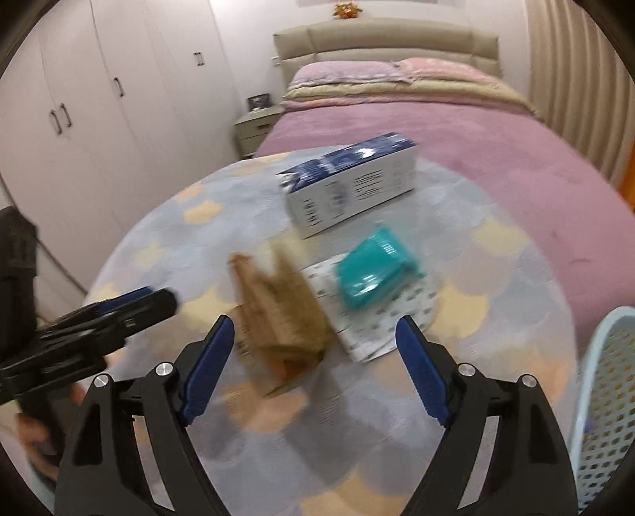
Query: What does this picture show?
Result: A gripper with blue-padded fingers reaches over a round table holding a carton, a crumpled brown item, a teal packet and a dotted white item, with a pink-covered bed behind.
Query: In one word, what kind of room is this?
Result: Bedroom
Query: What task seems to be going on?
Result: Picking up or sorting small items
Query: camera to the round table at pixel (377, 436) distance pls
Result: 11 centimeters.
